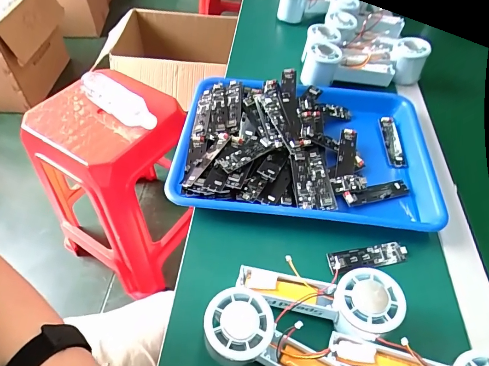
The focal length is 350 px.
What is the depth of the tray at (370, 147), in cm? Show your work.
Edge pixels: (165, 182), (447, 213)
True size ≈ 39.5 cm
Size in pixels = √((447 − 165)² + (213 − 182)²) = 284 px
Depth = focal length × true size / size in pixels = 350 × 39.5 / 284 = 48.7 cm
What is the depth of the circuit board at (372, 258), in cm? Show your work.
Edge pixels: (328, 265), (407, 251)
True size ≈ 9.1 cm
Size in pixels = √((407 − 328)² + (265 − 251)²) = 80 px
Depth = focal length × true size / size in pixels = 350 × 9.1 / 80 = 39.8 cm
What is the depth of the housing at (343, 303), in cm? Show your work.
Edge pixels: (240, 266), (403, 319)
True size ≈ 16.6 cm
Size in pixels = √((403 − 240)² + (319 − 266)²) = 171 px
Depth = focal length × true size / size in pixels = 350 × 16.6 / 171 = 34.0 cm
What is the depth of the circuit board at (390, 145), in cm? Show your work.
Edge pixels: (384, 116), (398, 167)
True size ≈ 7.8 cm
Size in pixels = √((398 − 384)² + (167 − 116)²) = 53 px
Depth = focal length × true size / size in pixels = 350 × 7.8 / 53 = 51.5 cm
